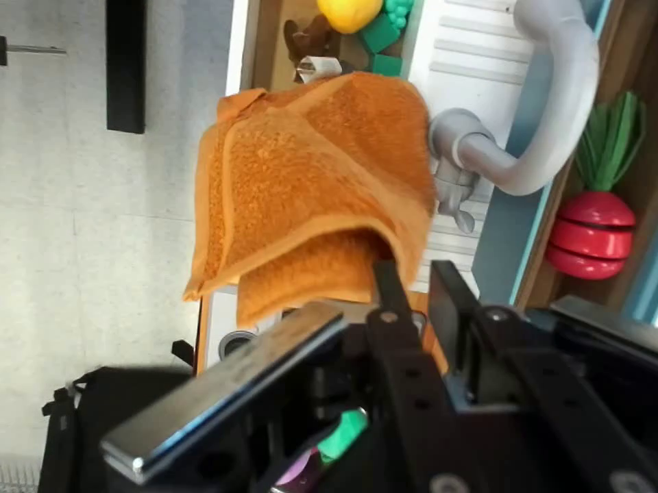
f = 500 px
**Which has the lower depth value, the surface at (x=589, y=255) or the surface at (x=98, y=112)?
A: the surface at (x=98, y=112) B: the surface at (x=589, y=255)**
B: the surface at (x=589, y=255)

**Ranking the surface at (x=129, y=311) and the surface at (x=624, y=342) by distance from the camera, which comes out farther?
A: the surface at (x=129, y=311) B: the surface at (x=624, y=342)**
A: the surface at (x=129, y=311)

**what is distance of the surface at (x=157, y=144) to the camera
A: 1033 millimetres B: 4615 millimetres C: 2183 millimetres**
A: 1033 millimetres

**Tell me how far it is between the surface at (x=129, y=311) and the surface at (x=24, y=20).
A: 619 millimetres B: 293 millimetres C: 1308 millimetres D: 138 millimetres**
A: 619 millimetres

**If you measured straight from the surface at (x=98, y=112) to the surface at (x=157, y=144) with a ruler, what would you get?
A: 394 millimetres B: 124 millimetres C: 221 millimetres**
B: 124 millimetres

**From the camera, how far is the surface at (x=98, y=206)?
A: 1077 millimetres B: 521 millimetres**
A: 1077 millimetres

